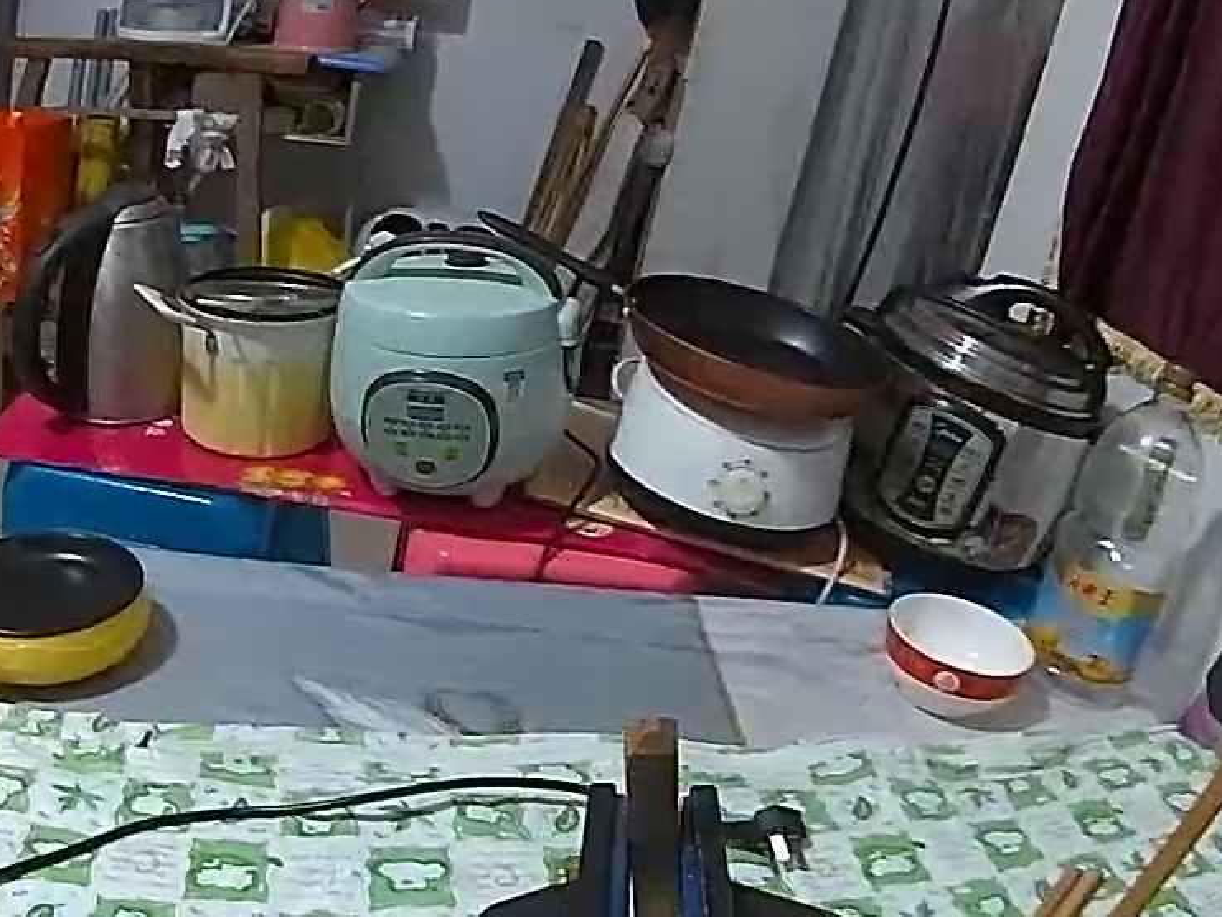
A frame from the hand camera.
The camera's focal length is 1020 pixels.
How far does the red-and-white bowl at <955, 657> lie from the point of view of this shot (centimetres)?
73.8cm
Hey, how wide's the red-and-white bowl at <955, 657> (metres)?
0.111m
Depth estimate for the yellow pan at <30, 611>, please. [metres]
0.563m
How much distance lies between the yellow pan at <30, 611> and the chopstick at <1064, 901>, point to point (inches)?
23.7in
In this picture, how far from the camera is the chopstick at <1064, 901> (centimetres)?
27.2cm
